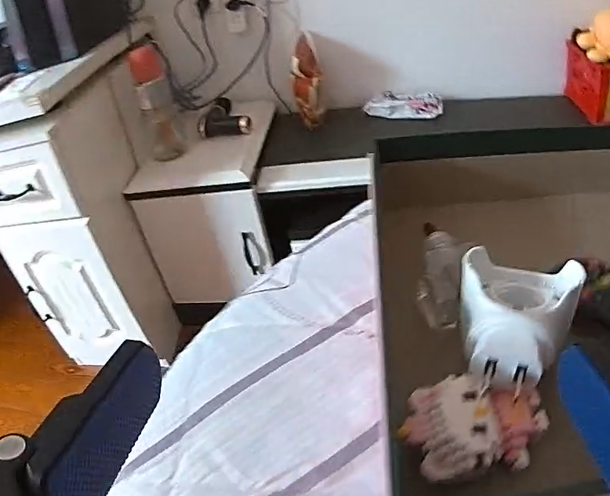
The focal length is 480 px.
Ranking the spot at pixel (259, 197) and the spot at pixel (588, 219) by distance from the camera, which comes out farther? the spot at pixel (259, 197)
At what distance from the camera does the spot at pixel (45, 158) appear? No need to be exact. approximately 0.78 m
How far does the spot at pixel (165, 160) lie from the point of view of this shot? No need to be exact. approximately 1.08 m
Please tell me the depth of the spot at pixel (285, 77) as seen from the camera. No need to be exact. approximately 1.21 m
